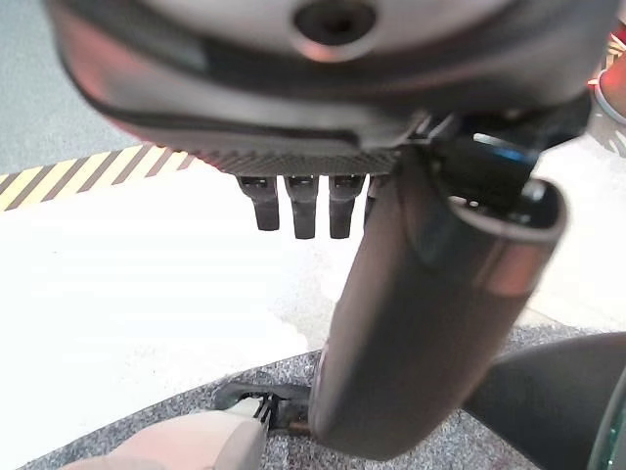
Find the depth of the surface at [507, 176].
5.9 centimeters
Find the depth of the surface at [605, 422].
20.4 centimeters
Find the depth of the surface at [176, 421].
28.7 centimeters
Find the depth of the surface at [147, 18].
4.4 centimeters
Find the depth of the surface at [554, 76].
5.0 centimeters
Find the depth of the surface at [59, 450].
44.7 centimeters
